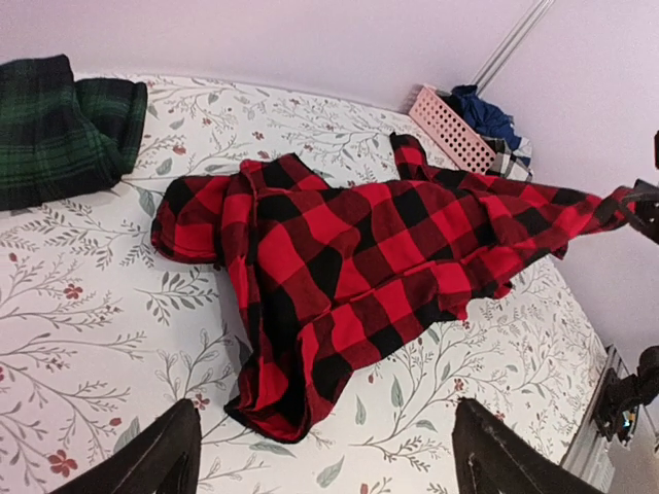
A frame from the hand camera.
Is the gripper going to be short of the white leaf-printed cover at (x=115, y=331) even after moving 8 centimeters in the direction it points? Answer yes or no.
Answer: Yes.
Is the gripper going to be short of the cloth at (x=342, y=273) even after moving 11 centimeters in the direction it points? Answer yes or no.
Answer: Yes.
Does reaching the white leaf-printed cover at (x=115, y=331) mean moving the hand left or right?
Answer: Left, that's it.
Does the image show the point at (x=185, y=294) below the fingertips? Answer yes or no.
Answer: No.
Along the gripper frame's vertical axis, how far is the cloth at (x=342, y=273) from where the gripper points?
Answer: Move 8.4 centimeters down.
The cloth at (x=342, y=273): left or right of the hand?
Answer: Right!
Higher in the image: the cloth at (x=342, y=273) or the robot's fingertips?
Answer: The cloth at (x=342, y=273) is higher in the image.
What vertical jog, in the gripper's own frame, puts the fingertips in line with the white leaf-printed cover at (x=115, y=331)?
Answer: You'd move 6.6 centimeters down.
